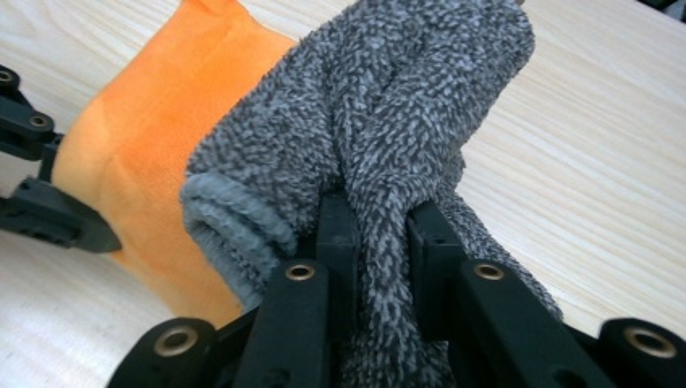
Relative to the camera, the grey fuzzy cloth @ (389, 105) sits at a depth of 9 centimetres.
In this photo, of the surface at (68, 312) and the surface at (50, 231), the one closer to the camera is the surface at (50, 231).
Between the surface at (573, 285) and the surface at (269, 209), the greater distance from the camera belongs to the surface at (573, 285).
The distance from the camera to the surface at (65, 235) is 13 centimetres.
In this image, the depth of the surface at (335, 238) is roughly 8 centimetres.
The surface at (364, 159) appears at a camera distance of 9 centimetres.
